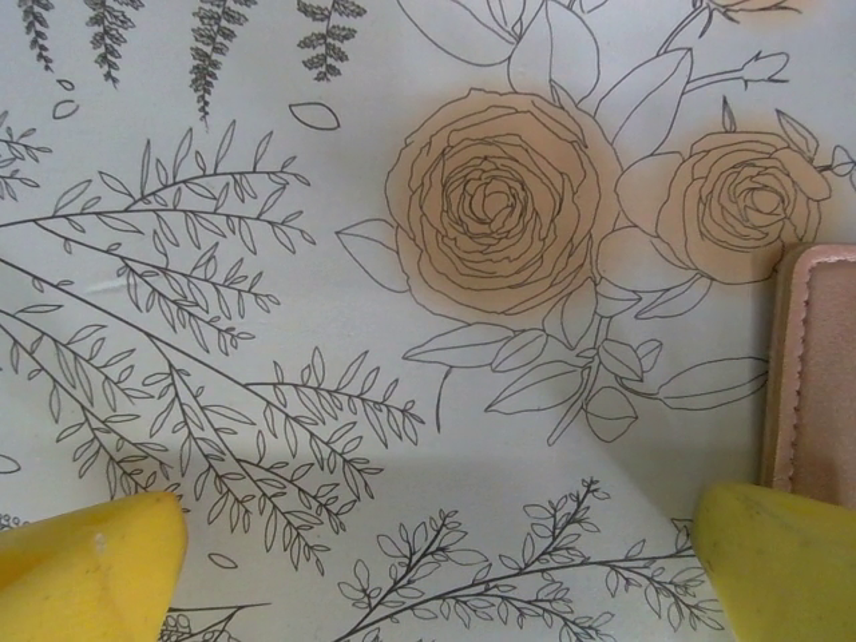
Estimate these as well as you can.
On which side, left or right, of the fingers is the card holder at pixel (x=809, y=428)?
Right
